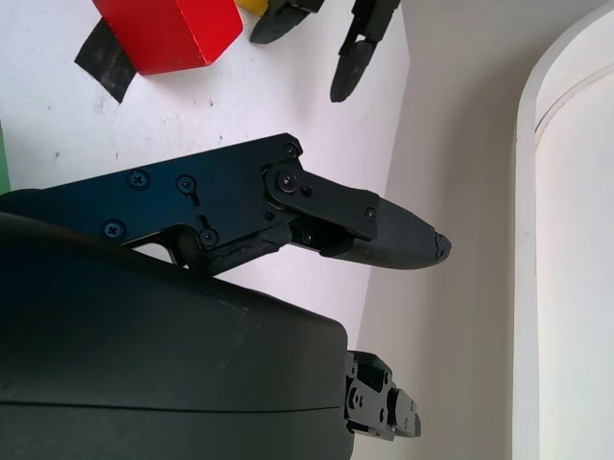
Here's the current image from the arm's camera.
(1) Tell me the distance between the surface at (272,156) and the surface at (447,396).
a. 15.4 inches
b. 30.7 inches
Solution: b
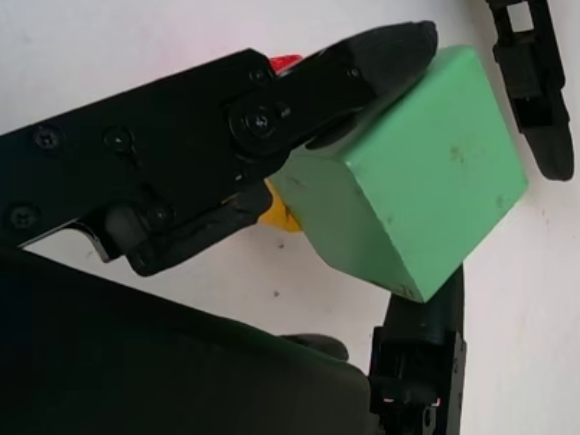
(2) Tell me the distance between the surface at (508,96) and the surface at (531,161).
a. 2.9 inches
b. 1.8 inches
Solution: a
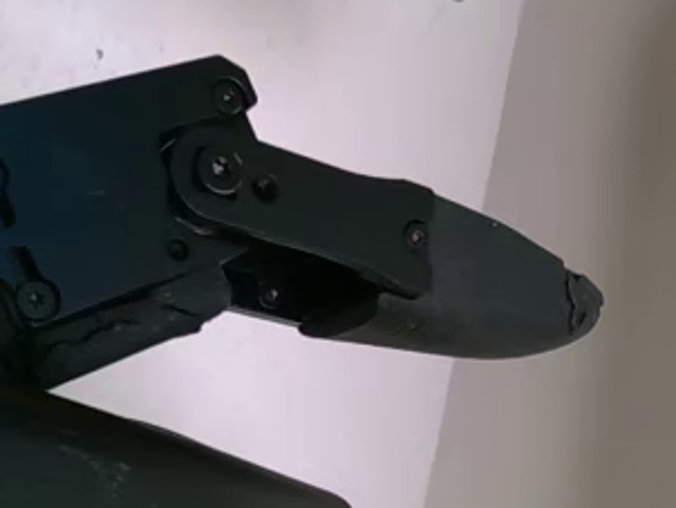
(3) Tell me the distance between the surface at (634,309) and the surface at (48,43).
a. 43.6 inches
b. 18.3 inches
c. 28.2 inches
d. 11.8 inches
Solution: c
